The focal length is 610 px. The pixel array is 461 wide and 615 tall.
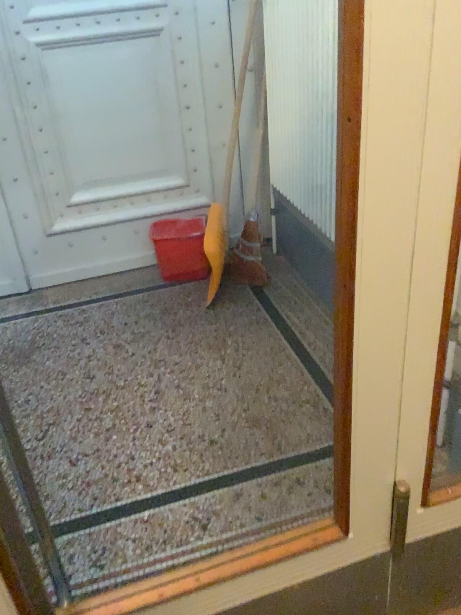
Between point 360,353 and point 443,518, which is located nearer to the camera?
point 360,353

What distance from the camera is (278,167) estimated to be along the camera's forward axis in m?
2.90

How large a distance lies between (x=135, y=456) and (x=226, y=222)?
1.64m

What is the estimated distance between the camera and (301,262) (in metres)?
2.99

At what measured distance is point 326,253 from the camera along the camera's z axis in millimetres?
2655

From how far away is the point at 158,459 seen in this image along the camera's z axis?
2068mm

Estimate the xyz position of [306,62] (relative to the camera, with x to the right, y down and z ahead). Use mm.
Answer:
(300, -963, 2386)

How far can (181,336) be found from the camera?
2731 mm

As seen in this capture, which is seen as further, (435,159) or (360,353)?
(360,353)

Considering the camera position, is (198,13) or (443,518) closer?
(443,518)

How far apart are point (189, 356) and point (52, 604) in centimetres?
120

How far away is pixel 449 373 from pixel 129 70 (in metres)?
2.04

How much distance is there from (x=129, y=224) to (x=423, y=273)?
2.39m

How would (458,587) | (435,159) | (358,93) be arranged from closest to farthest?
(358,93)
(435,159)
(458,587)

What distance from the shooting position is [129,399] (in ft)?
7.75

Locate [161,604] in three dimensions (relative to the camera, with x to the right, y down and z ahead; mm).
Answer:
(-132, 568, 1158)

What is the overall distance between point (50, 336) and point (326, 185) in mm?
1421

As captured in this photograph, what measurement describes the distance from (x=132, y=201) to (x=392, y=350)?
2.31 metres

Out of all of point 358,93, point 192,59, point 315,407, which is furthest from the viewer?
point 192,59

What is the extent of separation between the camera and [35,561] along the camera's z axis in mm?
1279

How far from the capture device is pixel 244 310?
290 cm

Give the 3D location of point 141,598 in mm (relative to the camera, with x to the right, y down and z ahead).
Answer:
(-169, 553, 1151)

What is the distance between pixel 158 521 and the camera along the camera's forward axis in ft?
6.01
